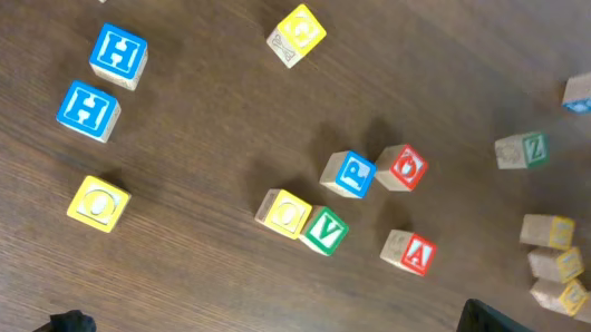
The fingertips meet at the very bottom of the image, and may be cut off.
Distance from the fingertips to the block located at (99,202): 19.0 cm.
